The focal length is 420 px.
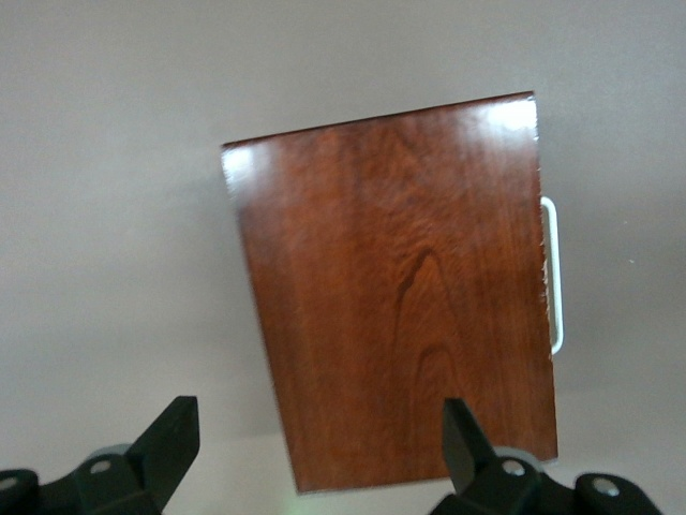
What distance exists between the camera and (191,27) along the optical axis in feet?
1.711

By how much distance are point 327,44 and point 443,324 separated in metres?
0.379

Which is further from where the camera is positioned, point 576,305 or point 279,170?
point 576,305

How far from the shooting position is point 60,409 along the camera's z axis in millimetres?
638

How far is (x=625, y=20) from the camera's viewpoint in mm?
506

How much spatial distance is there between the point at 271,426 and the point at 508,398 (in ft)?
1.267

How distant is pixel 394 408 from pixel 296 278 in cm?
15.4

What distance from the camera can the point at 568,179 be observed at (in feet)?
1.792

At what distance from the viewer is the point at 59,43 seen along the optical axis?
0.530 m

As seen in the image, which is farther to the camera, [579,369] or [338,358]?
[579,369]

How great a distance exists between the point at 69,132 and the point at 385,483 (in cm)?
58.6

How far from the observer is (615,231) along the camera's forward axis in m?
0.558

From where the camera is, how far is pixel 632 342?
0.589 meters

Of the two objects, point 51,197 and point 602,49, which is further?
point 51,197

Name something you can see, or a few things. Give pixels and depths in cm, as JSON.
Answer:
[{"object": "box", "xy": [397, 290], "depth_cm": 36.6}]

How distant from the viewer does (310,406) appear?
15.44 inches

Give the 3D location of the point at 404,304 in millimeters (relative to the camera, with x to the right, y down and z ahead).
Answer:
(51, 37, 368)

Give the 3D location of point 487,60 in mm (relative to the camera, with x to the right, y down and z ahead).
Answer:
(177, -254, 519)
